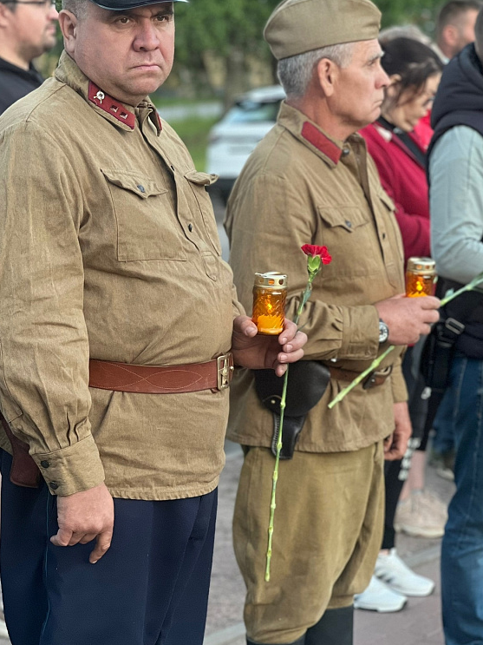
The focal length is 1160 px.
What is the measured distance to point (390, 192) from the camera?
15.9ft

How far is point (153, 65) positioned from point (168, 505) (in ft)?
3.29

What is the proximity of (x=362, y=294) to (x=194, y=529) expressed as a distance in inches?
37.2

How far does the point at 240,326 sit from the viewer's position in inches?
112

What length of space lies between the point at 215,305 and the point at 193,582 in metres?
0.70

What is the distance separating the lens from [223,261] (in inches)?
110

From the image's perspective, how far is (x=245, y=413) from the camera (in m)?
3.36

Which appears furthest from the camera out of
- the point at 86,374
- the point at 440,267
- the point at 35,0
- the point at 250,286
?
the point at 35,0

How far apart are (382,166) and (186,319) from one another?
95.5 inches

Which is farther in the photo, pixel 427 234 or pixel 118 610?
pixel 427 234

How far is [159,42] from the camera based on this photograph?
2656mm

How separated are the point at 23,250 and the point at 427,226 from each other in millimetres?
2737

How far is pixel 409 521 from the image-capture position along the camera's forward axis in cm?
576

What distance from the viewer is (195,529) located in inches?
109

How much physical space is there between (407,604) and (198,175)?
104 inches

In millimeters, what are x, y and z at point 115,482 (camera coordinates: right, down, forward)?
(-278, 353, 2573)

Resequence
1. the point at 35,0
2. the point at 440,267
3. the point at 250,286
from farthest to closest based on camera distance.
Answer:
the point at 35,0, the point at 440,267, the point at 250,286

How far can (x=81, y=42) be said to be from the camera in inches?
104

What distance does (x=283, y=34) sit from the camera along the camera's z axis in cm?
345

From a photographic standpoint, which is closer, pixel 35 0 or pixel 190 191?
pixel 190 191

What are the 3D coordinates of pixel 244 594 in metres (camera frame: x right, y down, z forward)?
(0.01, 1.13, 4.85)

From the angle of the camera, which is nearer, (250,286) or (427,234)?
(250,286)

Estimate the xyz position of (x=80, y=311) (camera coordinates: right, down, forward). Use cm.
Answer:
(-34, -2, 246)
